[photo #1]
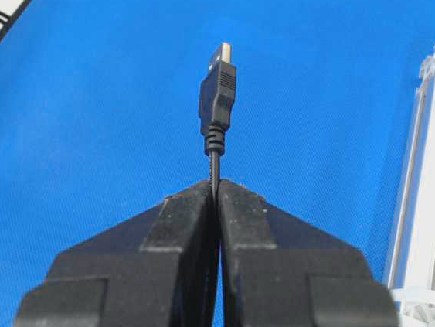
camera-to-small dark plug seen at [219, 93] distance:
15 centimetres
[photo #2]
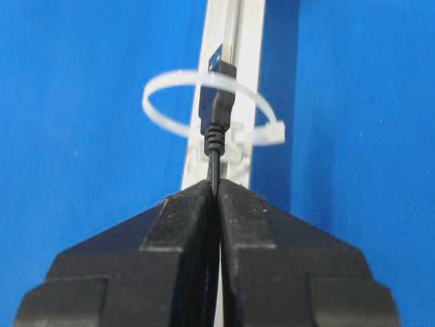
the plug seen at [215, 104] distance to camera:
15 centimetres
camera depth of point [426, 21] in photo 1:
34 centimetres
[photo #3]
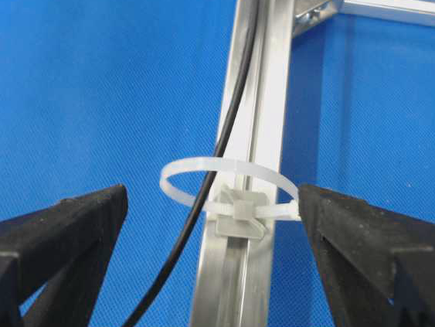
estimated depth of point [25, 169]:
24 centimetres
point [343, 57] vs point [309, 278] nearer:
point [309, 278]
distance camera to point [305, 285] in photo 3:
22 centimetres
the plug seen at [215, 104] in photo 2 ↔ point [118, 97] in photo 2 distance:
12 centimetres
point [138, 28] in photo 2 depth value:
29 centimetres
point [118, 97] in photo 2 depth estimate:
26 centimetres
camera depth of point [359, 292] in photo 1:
8 centimetres
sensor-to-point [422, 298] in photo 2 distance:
23 centimetres
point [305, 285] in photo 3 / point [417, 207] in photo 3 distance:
7 centimetres
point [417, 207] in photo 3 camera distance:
24 centimetres
